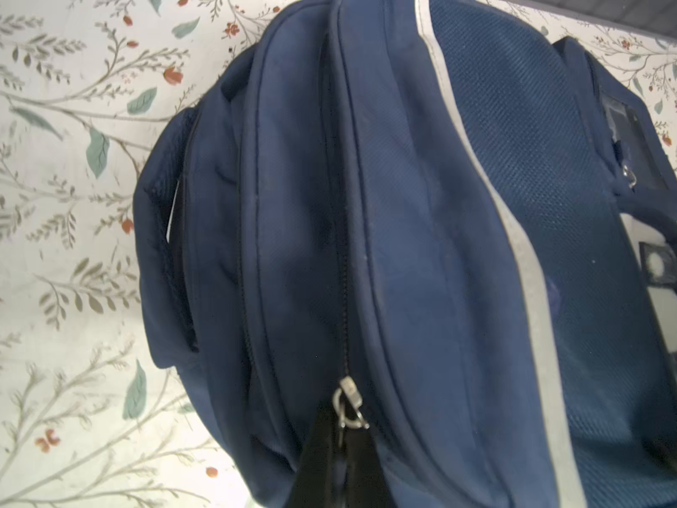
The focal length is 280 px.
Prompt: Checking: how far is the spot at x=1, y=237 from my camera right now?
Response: That's 19.4 centimetres.

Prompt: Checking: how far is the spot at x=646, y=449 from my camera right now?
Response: That's 10.6 centimetres.

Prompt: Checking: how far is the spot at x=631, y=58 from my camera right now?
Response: That's 41.1 centimetres.

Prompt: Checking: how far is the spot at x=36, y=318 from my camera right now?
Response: That's 18.9 centimetres.

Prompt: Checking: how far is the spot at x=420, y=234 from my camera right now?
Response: That's 9.6 centimetres.

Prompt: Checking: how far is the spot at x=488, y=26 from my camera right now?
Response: That's 16.9 centimetres.

